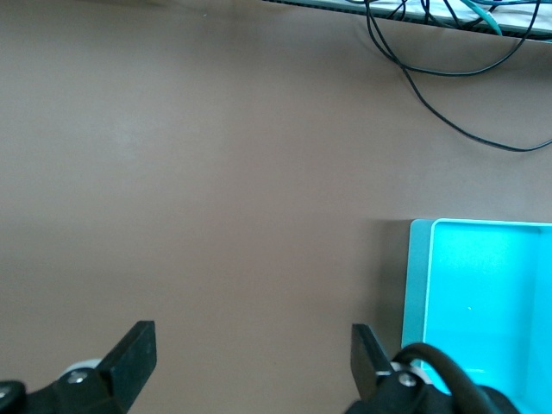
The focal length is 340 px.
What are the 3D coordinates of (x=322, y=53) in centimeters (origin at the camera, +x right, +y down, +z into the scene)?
(7.3, -25.7, 54.9)

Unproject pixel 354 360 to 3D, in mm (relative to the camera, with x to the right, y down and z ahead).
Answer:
(32, 64, 140)

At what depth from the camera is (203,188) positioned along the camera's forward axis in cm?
56.1

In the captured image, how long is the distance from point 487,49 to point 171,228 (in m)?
0.606

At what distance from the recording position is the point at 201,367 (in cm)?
57.5

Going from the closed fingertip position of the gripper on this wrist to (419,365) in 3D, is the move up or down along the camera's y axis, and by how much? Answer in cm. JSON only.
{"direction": "down", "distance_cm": 9.8}

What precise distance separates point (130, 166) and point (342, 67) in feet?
1.283

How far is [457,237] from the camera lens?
0.560 m

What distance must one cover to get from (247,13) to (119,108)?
0.265m

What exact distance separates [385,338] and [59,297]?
0.567 meters

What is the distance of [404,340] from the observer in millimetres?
550

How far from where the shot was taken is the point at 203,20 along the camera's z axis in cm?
54.8

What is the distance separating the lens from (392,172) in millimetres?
558

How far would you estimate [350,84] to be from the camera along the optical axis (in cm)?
55.2

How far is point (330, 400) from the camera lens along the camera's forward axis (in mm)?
577

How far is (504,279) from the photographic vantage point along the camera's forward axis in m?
0.563

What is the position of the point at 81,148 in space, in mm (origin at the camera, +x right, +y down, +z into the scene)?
(-332, -101, 559)

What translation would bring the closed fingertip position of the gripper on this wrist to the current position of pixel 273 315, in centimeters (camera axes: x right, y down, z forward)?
(0.3, 12.3, 40.6)

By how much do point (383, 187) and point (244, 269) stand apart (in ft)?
0.891

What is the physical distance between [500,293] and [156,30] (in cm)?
73.0

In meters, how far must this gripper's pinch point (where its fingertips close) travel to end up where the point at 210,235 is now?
0.414

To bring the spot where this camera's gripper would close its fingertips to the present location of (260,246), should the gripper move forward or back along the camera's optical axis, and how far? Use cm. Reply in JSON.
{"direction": "forward", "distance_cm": 40.1}
